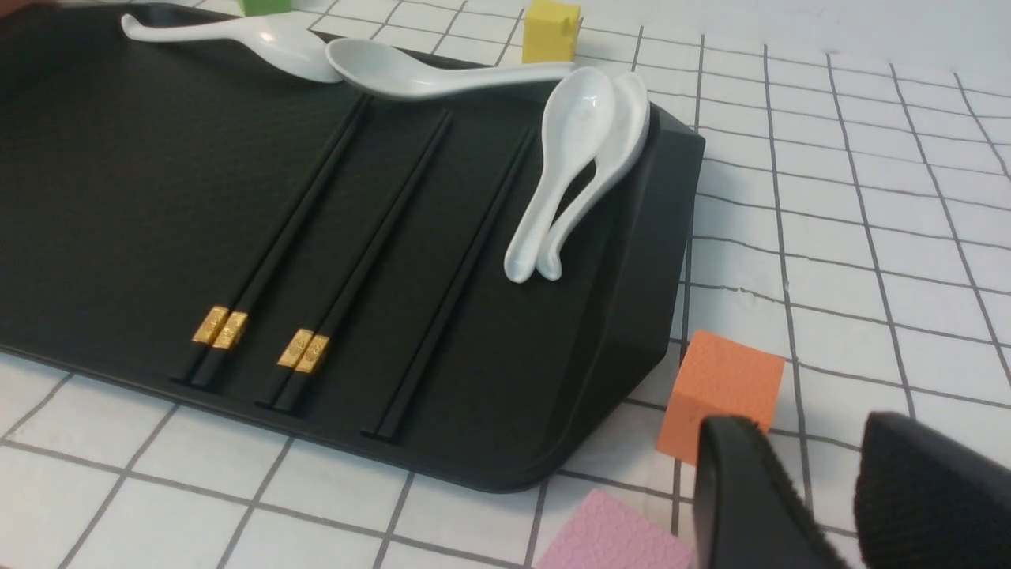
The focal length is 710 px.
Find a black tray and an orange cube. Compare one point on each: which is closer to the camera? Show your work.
Black tray: at (216, 182), depth: about 33.2 cm
Orange cube: at (731, 374), depth: about 23.8 cm
Depths: 23.8 < 33.2
Closer: orange cube
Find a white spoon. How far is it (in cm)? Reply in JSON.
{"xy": [272, 34], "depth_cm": 41.2}
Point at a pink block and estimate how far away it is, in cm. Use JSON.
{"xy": [609, 540], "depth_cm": 19.9}
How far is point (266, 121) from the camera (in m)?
0.376
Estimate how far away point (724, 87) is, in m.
0.463
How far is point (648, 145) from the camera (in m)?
0.371
